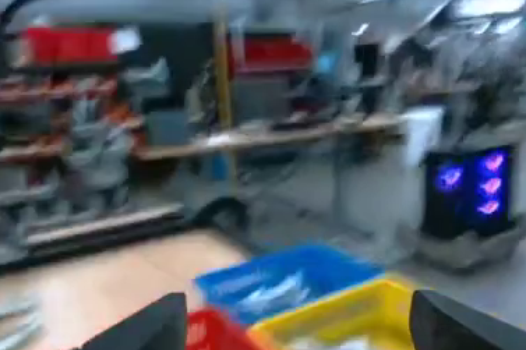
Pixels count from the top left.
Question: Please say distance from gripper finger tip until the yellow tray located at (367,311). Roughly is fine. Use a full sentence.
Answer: Distance from the claw tips to the yellow tray is estimated at 32 centimeters.

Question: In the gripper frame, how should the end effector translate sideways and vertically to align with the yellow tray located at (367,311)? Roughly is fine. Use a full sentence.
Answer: The sideways and vertical offset from the gripper's axis to the yellow tray located at (367,311) is 9 centimeters to the right and 16 centimeters down.

